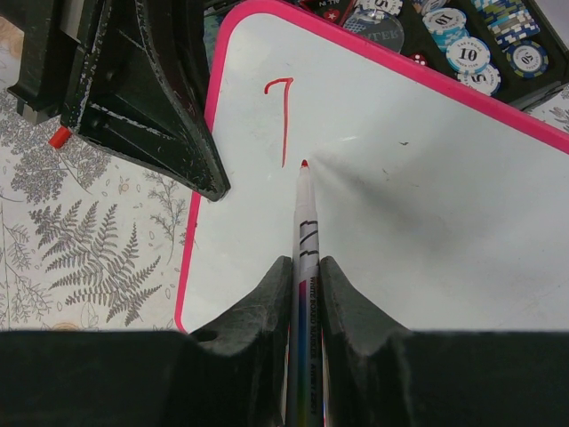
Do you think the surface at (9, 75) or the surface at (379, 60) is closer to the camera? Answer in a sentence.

The surface at (379, 60) is closer.

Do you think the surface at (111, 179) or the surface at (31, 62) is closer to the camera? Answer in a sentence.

The surface at (31, 62) is closer.

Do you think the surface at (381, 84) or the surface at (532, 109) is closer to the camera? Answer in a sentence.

The surface at (381, 84) is closer.

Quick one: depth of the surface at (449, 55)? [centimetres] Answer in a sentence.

I'd say 34.7 centimetres.

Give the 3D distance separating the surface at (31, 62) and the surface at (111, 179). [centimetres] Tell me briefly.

About 24.2 centimetres, straight-line.

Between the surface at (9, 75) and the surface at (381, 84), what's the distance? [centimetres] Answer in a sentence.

It comes to 45.4 centimetres.

